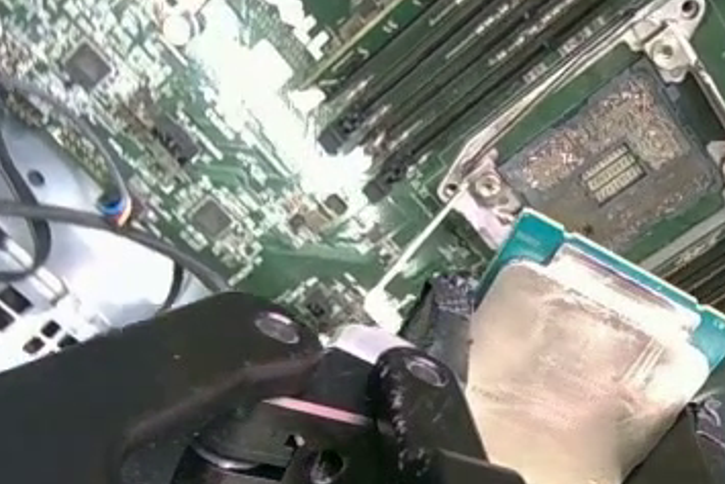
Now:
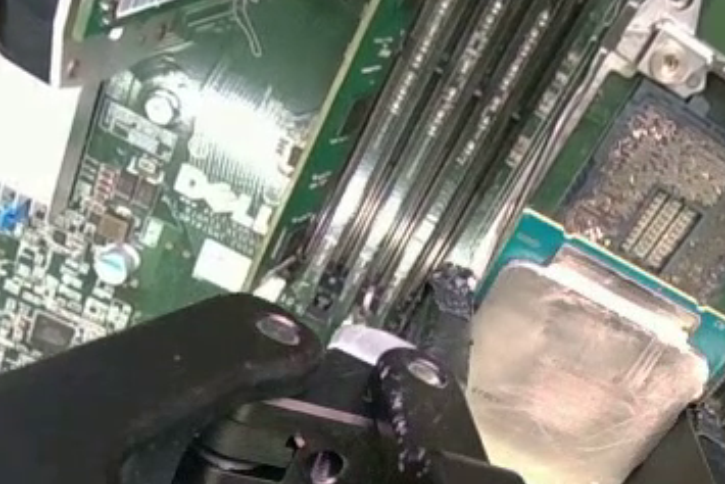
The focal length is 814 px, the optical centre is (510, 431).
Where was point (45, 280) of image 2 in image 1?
[105, 16]
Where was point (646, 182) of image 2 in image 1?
[617, 133]
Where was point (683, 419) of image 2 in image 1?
on the gripper
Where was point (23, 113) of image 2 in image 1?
out of view
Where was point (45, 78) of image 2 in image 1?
out of view
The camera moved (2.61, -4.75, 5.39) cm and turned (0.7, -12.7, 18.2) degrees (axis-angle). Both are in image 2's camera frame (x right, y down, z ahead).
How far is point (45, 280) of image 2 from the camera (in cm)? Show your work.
Match in image 1: (105, 16)
Lens distortion: small
With the camera's turn undone = (105, 16) rotated by (-0.7, 12.7, -18.2) degrees = (216, 172)
Shift in x = 216 - 45 = 171 px
Pixels from centre = 216 - 510 = -294 px
Depth = (focal length × move right - pixels from centre × move ahead) / shift = (814 × 2.61 - (-294) × 5.39) / 171 = (2124.54 - (-1584.66)) / 171 = 3709.2 / 171 = 21.7 cm
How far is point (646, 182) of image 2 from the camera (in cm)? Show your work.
Match in image 1: (617, 133)
Lens distortion: small
With the camera's turn undone = (617, 133) rotated by (-0.7, 12.7, -18.2) degrees = (701, 84)
Shift in y = 84 - 182 = -98 px
Pixels from centre = 84 - 431 = -347 px
Depth = (focal length × move down - pixels from centre × move ahead) / shift = (814 × (-4.75) - (-347) × 5.39) / (-98) = (-3866.5 - (-1870.33)) / (-98) = -1996.17 / (-98) = 20.4 cm
